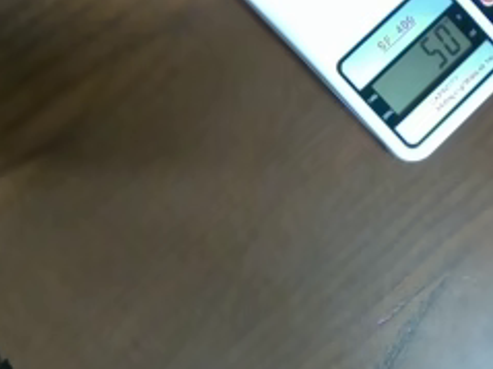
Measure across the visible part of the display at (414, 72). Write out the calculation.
Actual size ~ 5.0 cm
Edges: (387, 100), (458, 31)
Apparent size = sqrt((458 - 387)**2 + (100 - 31)**2) = 99 px
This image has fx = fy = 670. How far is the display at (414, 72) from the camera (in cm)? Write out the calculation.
Distance = focal length * actual size / apparent size = 670 * 5.0 / 99 = 33.8 cm
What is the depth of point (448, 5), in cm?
32.9
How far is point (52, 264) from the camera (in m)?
0.32
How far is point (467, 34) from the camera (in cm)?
33.0
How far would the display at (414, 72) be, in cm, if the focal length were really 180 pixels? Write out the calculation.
Distance = focal length * actual size / apparent size = 180 * 5.0 / 99 = 9.1 cm
